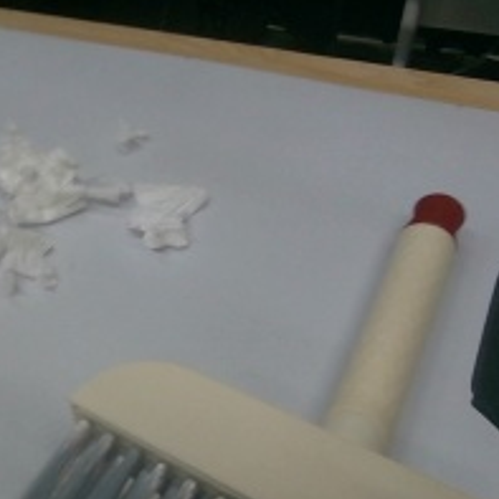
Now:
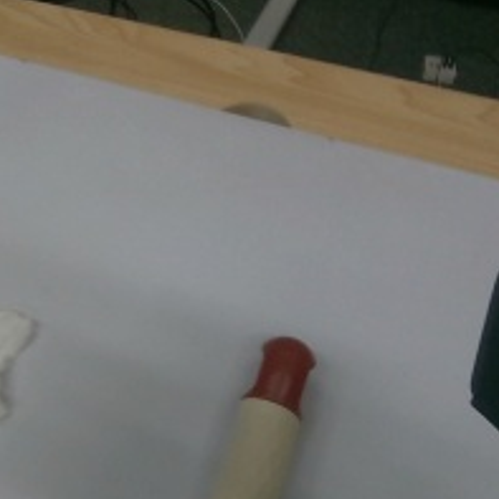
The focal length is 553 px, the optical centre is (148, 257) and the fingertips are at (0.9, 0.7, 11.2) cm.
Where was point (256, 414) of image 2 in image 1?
[418, 232]
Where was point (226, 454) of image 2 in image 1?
[391, 262]
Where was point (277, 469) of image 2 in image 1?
[440, 270]
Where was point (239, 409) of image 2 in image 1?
[400, 234]
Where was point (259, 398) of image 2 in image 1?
[421, 223]
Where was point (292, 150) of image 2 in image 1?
[422, 111]
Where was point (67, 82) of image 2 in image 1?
[224, 68]
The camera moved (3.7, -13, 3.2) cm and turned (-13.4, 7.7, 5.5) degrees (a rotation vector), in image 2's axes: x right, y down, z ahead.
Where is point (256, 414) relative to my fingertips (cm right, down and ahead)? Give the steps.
Same point in image 1: (418, 232)
Lens distortion: small
Corrected for the turn = (418, 232) rotated by (13.4, -7.7, -5.5) degrees = (331, 81)
Disparity in y = 81 - 414 = -333 px
Pixels from centre = 81 - 257 = -176 px
Depth = (focal length * move down - pixels from centre * move ahead) / disparity = (553 * (-13) - (-176) * 3.2) / (-333) = (-7189 - (-563.2)) / (-333) = -6625.8 / (-333) = 19.9 cm
Right of the camera = (x - centre x) * depth / focal length = (256 - 148) * 19.9 / 553 = 3.9 cm
Down from the camera = (y - centre y) * depth / focal length = (414 - 257) * 19.9 / 553 = 5.6 cm
Offset = (right, down, depth) - fingertips = (3.9, 5.6, 19.9) - (0.9, 0.7, 11.2) = (3.0, 4.9, 8.7) cm
Between the fingers? no
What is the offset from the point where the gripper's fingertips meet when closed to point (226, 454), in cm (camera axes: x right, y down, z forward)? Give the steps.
Same point in image 1: (391, 262)
Lens distortion: small
Corrected for the turn = (391, 262) rotated by (13.4, -7.7, -5.5) degrees = (306, 114)
Disparity in y = 114 - 454 = -340 px
Pixels from centre = 114 - 257 = -143 px
Depth = (focal length * move down - pixels from centre * move ahead) / disparity = (553 * (-13) - (-143) * 3.2) / (-340) = (-7189 - (-457.6)) / (-340) = -6731.4 / (-340) = 19.8 cm
Right of the camera = (x - centre x) * depth / focal length = (226 - 148) * 19.8 / 553 = 2.8 cm
Down from the camera = (y - centre y) * depth / focal length = (454 - 257) * 19.8 / 553 = 7.1 cm
Offset = (right, down, depth) - fingertips = (2.8, 7.1, 19.8) - (0.9, 0.7, 11.2) = (1.9, 6.4, 8.6) cm
Between the fingers? no
